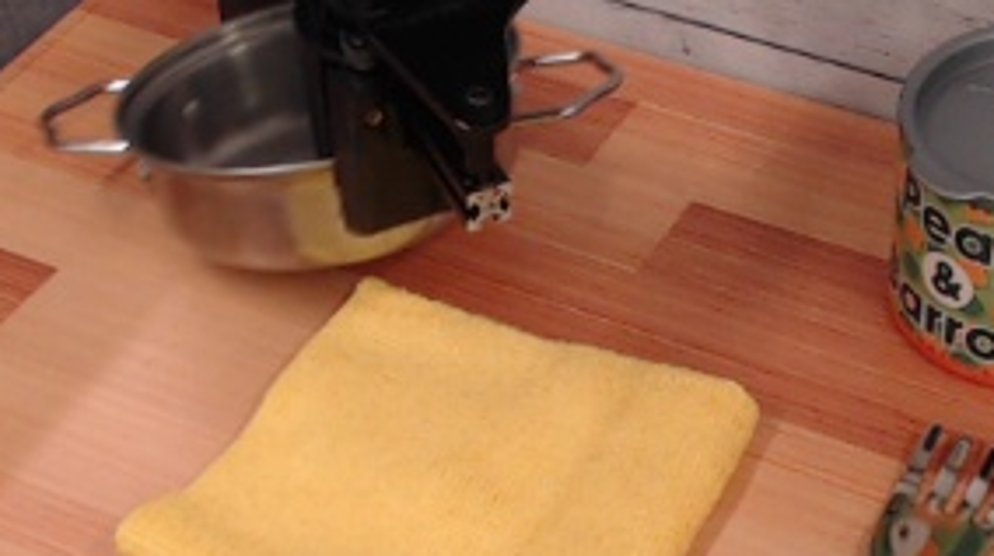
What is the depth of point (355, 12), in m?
0.436
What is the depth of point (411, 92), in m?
0.445
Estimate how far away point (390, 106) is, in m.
0.445
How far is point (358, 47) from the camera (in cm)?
46.5
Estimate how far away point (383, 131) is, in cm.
44.9
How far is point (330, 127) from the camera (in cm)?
47.8
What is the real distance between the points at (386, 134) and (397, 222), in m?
0.038
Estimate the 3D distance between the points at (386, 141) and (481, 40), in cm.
3.5
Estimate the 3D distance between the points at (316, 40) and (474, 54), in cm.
4.8
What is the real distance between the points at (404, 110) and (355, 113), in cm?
1.1
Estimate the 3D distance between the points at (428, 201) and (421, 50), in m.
0.062
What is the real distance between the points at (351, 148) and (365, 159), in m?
0.008
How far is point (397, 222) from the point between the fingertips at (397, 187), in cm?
1.2
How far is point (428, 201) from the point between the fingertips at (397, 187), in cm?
1.2
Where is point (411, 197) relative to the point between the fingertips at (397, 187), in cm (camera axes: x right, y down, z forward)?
0.5, 0.4, -1.2
